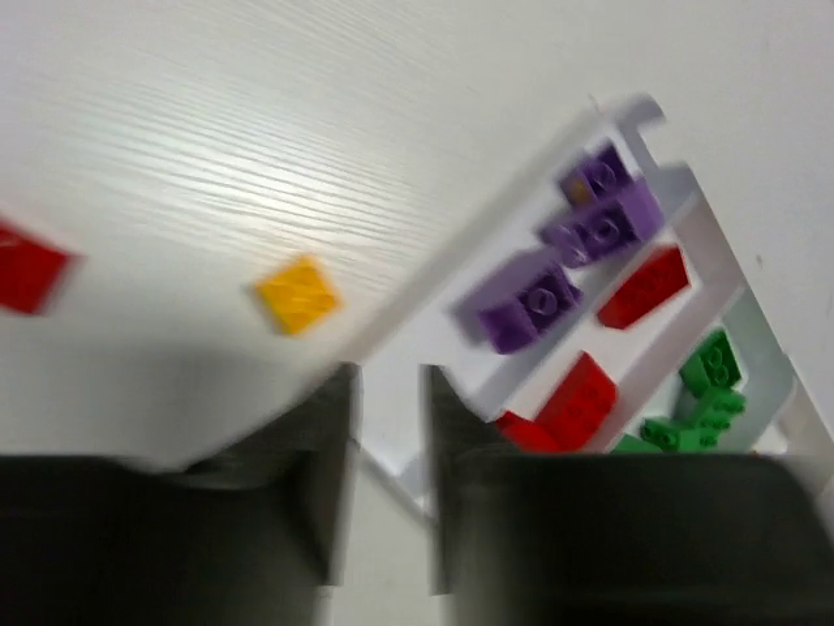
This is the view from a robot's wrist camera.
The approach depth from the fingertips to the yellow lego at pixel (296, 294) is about 3.3 inches.
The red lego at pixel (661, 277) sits 10.1 inches from the gripper's fingertips.
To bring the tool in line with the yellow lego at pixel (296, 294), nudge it left.
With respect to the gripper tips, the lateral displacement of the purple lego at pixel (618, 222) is 5.0 inches right.
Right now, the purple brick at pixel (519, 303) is 5.6 inches from the gripper tips.
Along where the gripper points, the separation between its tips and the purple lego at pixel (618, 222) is 5.8 inches.
